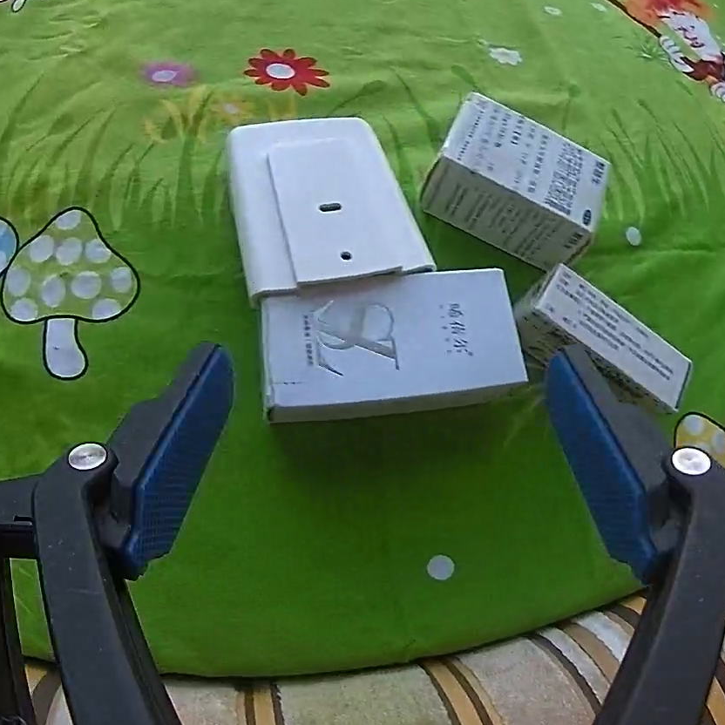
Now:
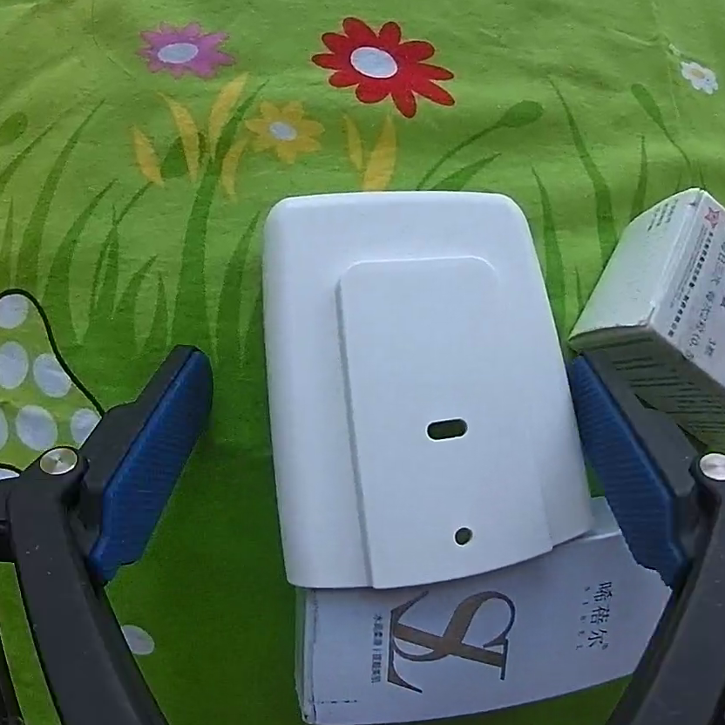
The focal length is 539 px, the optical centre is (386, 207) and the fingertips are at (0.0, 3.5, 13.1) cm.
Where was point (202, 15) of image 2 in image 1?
[176, 54]
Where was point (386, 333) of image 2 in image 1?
[294, 172]
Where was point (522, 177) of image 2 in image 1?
[377, 120]
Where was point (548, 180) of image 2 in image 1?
[394, 121]
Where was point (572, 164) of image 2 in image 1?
[409, 111]
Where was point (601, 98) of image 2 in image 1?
[428, 75]
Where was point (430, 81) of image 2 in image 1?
[314, 76]
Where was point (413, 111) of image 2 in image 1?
[305, 92]
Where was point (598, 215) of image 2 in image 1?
[430, 137]
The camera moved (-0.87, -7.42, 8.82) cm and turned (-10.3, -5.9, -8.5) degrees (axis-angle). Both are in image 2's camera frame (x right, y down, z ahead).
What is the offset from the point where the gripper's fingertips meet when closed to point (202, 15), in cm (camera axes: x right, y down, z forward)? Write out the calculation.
Same point in image 1: (176, 54)
Lens distortion: too large to triangulate
Depth ~ 14.8 cm
Right of the camera ~ -5.5 cm
Down from the camera ~ -5.8 cm
From the fingertips = (right, down, depth) - fingertips = (-5.5, -5.8, 14.8) - (0.0, 3.5, 13.1) = (-5.5, -9.3, 1.7) cm
If I closed now, would that point be between the fingertips? no
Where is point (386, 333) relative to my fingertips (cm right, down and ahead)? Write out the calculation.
Same point in image 1: (294, 172)
Lens distortion: small
With the camera's turn undone = (294, 172) rotated by (10.3, 5.9, 8.5) degrees = (362, 64)
Shift in y = 64 - 333 = -269 px
Pixels from centre = 64 - 207 = -143 px
Depth = (focal length * move down - pixels from centre * move ahead) / shift = (539 * (-7.42) - (-143) * 8.82) / (-269) = (-3999.38 - (-1261.26)) / (-269) = -2738.12 / (-269) = 10.2 cm
Right of the camera = (x - centre x) * depth / focal length = (386 - 386) * 10.2 / 539 = 0.0 cm
Down from the camera = (y - centre y) * depth / focal length = (333 - 207) * 10.2 / 539 = 2.4 cm
From the fingertips = (right, down, depth) - fingertips = (0.0, 2.4, 10.2) - (0.0, 3.5, 13.1) = (0.0, -1.1, -2.9) cm
If I closed now, would that point be between the fingertips? maybe
